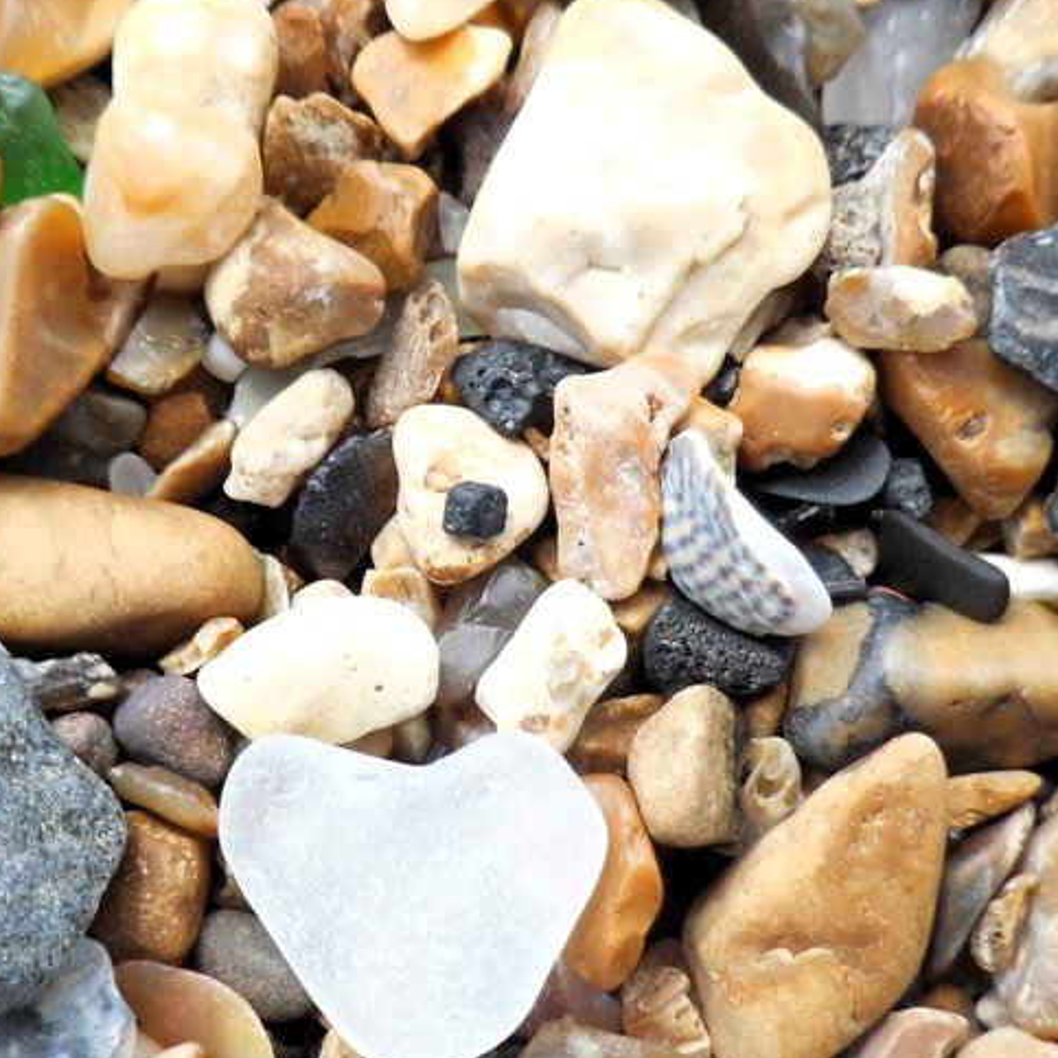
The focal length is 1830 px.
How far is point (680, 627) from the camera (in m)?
0.128
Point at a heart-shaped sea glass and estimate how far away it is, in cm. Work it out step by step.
Position in the image: (415, 886)
Opposite edges: (222, 833), (572, 925)
Size in pixels = √((572 − 222)² + (925 − 833)²) = 362 px
Actual size ≈ 2.4 cm
Depth = focal length × actual size ÷ size in pixels = 1830 × 2.4 ÷ 362 = 12.1 cm
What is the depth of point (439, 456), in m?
0.127
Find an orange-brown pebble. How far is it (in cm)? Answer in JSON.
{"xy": [9, 336], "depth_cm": 12.3}
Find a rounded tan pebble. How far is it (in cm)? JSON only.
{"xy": [82, 561], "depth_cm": 12.6}
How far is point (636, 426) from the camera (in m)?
0.125
